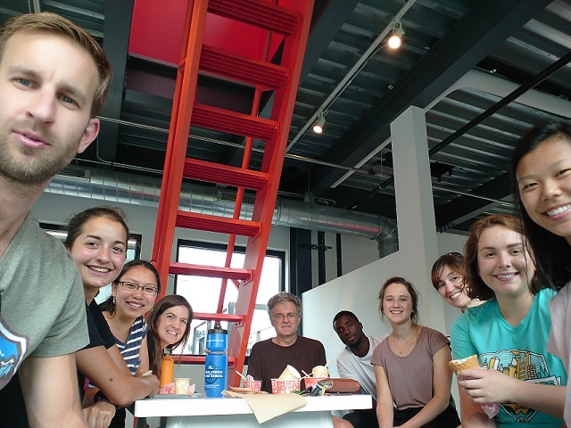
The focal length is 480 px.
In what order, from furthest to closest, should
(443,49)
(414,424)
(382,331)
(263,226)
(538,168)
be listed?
(382,331)
(443,49)
(263,226)
(414,424)
(538,168)

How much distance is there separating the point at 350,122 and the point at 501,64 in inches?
66.4

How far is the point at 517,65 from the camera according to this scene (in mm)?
4476

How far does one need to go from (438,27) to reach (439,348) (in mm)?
2783

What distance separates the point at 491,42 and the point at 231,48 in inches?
81.6

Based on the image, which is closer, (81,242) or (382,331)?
(81,242)

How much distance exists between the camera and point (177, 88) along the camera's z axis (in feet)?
9.70

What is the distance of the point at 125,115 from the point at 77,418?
4937 mm

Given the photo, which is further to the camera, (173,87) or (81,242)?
(173,87)

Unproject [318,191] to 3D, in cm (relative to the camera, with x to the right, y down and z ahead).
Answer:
(46, -32, 674)

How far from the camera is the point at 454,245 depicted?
5.37m

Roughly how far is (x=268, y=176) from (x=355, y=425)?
5.42 feet

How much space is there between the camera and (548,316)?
1567mm

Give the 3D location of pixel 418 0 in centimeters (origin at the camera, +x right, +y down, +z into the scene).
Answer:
(106, -170, 380)

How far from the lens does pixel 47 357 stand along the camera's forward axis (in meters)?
1.03

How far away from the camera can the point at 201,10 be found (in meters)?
2.64

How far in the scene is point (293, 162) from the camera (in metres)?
6.53

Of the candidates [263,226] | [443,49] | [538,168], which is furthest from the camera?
[443,49]

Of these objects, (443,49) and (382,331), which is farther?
(382,331)

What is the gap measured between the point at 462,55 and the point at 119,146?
4278mm

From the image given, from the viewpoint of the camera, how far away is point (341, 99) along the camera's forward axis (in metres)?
5.04

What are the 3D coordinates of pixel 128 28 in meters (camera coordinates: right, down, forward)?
(-1.14, -1.36, 3.50)

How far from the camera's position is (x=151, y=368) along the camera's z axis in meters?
2.50
